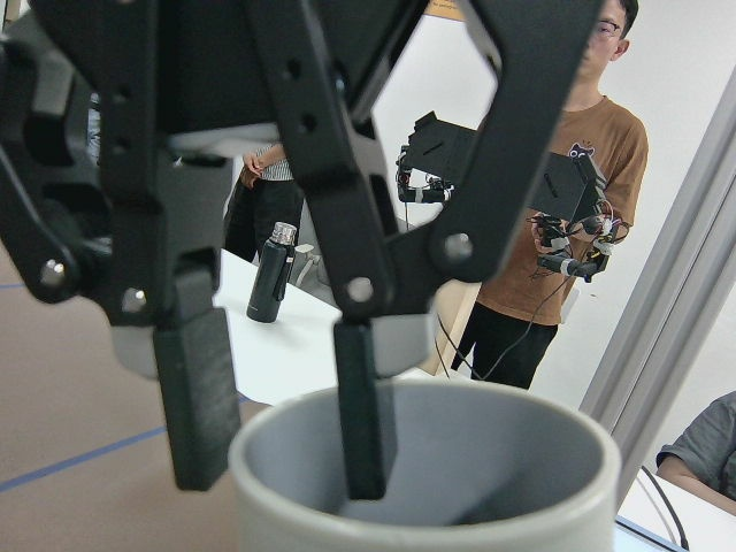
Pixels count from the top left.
<question>Which has the larger depth value, point (319, 352) or point (165, 144)?</question>
<answer>Point (319, 352).</answer>
